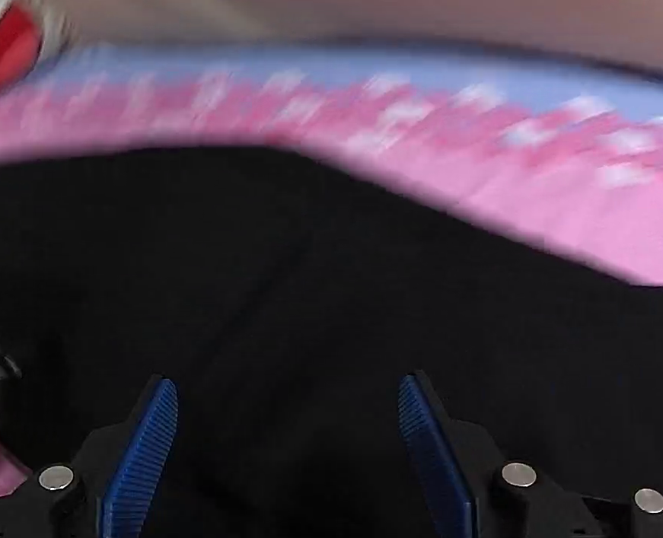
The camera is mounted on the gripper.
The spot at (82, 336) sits 20.3 centimeters from the camera.
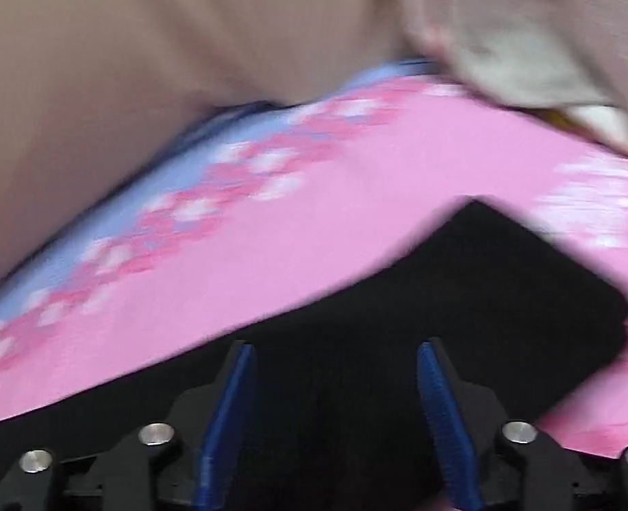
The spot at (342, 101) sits 42.2 centimeters from the camera.
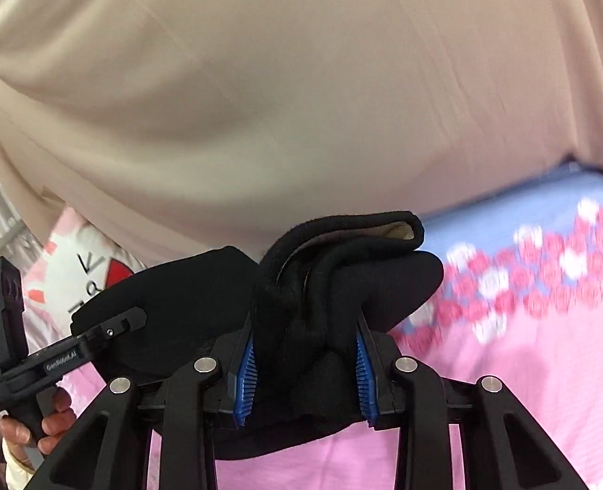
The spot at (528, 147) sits 27.7 centimeters from the camera.
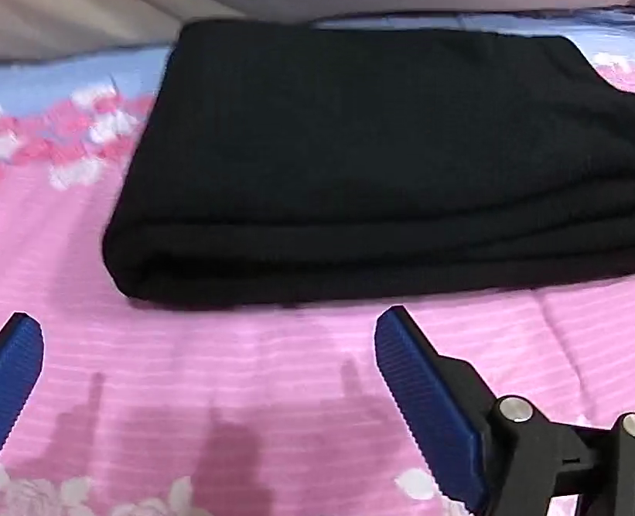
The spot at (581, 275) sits 19.4 centimeters from the camera.
